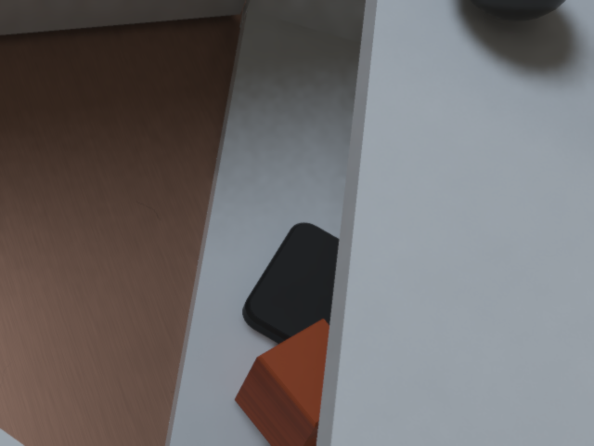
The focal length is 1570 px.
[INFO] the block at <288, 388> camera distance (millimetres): 663
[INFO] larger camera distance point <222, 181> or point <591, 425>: point <222, 181>
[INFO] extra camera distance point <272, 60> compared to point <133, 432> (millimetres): 138
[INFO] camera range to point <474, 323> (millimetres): 414
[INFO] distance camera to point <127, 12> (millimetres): 821
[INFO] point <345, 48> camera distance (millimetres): 851
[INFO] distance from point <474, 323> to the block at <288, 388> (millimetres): 258
